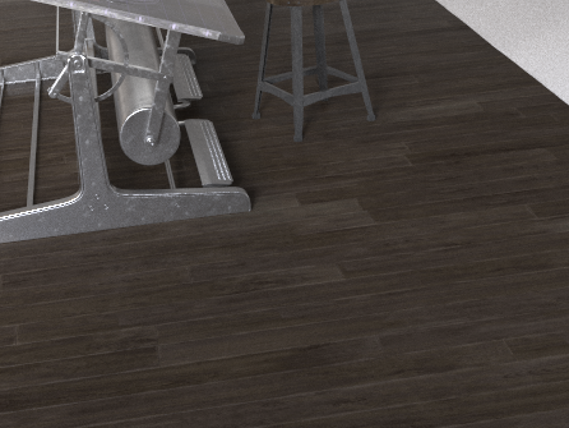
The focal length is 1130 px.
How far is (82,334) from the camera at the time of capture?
305 cm

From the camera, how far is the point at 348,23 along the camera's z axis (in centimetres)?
428

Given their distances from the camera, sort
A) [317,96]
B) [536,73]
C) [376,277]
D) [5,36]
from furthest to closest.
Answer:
[5,36]
[536,73]
[317,96]
[376,277]

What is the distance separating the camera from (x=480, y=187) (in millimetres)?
3777

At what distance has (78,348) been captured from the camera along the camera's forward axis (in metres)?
2.98

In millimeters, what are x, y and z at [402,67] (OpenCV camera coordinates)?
(521, -646, 5026)

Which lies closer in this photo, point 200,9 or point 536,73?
point 200,9

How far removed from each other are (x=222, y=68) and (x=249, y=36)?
0.52 m

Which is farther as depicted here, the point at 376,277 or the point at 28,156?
the point at 28,156

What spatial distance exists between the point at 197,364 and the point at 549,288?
100 cm

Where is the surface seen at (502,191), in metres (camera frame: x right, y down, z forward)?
(0.72, -0.07, 3.74)

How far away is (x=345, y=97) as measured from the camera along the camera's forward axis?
470cm

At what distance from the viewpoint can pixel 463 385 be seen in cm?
271

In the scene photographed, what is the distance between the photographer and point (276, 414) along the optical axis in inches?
104

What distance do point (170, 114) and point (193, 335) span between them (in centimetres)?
91

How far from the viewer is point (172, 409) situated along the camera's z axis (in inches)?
106

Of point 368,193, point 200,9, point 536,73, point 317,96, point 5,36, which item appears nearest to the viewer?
point 200,9

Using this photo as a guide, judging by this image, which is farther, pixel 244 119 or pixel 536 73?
pixel 536 73

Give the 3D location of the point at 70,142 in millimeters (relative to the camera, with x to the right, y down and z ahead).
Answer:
(-835, -278, 4413)

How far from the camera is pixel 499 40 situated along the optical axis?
5308mm

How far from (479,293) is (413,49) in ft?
7.73

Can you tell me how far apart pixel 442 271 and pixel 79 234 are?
3.88 ft

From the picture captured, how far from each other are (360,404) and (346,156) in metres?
1.59
